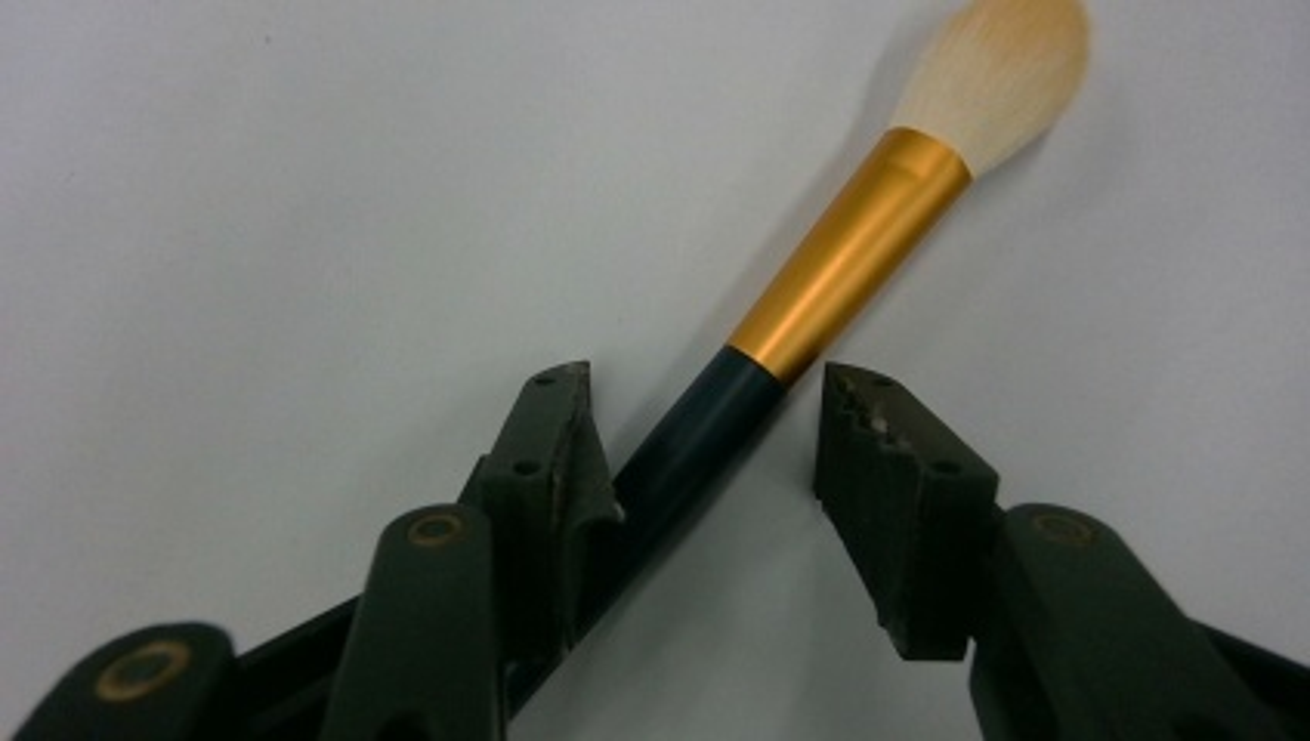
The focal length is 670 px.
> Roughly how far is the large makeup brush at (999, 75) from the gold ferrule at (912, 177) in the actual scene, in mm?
21 mm
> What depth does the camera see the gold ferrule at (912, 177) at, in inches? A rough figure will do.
4 in
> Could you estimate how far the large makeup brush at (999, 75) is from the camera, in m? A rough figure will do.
0.11 m
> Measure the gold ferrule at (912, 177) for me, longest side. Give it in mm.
47 mm
